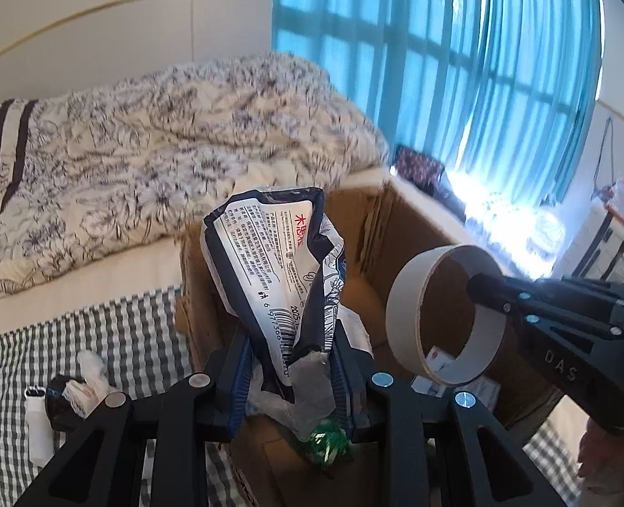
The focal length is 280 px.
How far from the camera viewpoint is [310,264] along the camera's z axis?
0.134m

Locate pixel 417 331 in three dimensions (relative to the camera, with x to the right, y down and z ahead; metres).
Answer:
(0.050, 0.036, 0.123)

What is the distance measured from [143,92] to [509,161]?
2.213 metres

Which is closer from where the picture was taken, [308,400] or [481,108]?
[308,400]

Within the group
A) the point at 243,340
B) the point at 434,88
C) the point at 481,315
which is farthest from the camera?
the point at 434,88

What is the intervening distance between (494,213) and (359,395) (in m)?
1.699

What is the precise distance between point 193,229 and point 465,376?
0.237m

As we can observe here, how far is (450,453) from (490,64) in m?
2.381

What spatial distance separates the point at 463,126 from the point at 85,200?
7.607 ft

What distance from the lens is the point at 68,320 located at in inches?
11.33

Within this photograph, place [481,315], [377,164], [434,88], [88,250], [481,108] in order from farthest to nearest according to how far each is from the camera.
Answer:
[481,108] → [434,88] → [377,164] → [88,250] → [481,315]

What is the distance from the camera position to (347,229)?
12.58 inches

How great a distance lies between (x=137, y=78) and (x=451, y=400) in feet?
3.038

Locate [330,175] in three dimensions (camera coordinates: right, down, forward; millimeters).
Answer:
(35, -141, 501)

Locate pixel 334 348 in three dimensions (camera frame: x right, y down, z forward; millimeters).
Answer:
(8, 34, 96)

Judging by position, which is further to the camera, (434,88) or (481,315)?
(434,88)

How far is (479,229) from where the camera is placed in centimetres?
151.1

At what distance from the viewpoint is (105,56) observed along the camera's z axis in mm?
648

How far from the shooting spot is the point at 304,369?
9.9 centimetres

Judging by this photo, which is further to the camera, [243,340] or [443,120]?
[443,120]

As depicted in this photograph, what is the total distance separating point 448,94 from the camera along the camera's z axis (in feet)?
5.203

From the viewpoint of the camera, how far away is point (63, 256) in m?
0.335

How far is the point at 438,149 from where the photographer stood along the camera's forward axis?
190.8cm
